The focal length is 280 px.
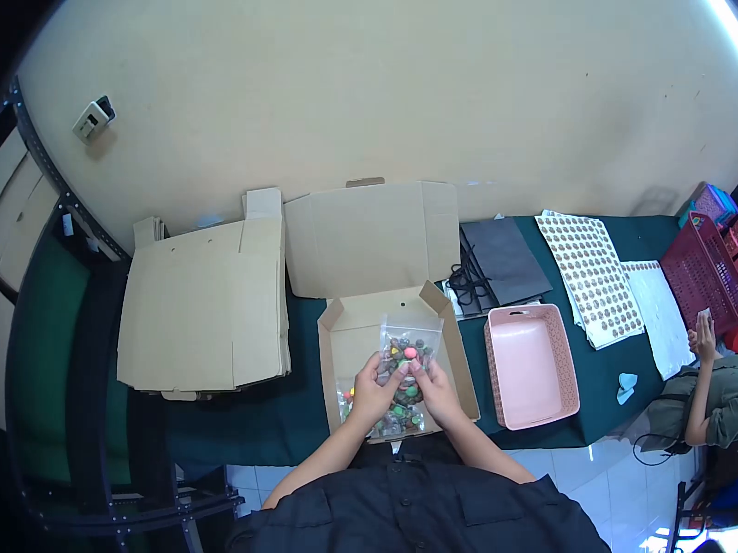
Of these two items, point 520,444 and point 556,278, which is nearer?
point 520,444

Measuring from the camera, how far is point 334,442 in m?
0.382

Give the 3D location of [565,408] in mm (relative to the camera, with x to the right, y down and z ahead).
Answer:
(528, 364, 572)

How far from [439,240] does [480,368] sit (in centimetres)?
37.2

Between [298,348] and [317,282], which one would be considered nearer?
[298,348]

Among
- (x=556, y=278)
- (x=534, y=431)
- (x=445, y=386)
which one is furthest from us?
(x=556, y=278)

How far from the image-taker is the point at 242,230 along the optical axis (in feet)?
2.084

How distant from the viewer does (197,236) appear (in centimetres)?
63.2

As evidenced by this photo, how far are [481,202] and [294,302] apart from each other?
2.136 ft

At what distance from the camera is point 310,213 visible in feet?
2.422

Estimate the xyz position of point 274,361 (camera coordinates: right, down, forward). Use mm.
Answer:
(-175, 154, 483)

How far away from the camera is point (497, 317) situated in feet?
2.245

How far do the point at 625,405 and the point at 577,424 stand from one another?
247 mm

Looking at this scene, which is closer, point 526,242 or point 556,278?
point 556,278

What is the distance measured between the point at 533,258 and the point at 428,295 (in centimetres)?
39.0

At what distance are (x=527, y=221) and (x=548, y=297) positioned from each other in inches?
11.99

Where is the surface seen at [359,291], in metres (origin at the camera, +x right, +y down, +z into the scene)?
(-0.028, 0.044, 0.810)

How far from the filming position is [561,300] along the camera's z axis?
0.721 m

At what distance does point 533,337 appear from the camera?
68.0cm

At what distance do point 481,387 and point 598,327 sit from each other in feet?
1.471

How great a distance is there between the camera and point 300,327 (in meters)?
0.729

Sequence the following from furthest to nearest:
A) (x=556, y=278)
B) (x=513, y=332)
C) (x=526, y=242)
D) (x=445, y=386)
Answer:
(x=526, y=242) > (x=556, y=278) > (x=513, y=332) > (x=445, y=386)

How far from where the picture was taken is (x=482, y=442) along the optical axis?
353mm
